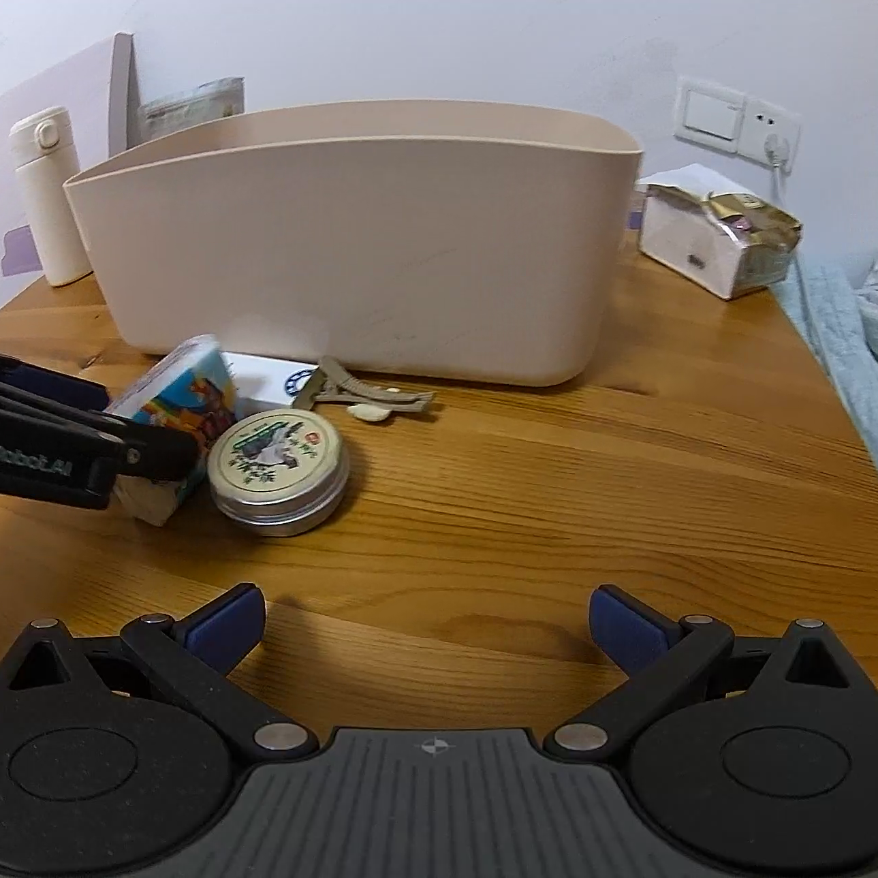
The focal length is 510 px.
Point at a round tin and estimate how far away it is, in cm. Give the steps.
Location: (277, 470)
Edges: (211, 489), (347, 457)
Span in the image = √((347 − 211)² + (489 − 457)²) = 140 px
Real span ≈ 5.2 cm
Depth = focal length × real span ÷ span in the image = 510 × 5.2 ÷ 140 = 18.9 cm
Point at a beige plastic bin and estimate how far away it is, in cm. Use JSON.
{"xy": [402, 236], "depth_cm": 18.0}
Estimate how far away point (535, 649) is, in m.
0.152
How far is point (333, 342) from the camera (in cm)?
22.6
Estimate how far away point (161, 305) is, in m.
0.226
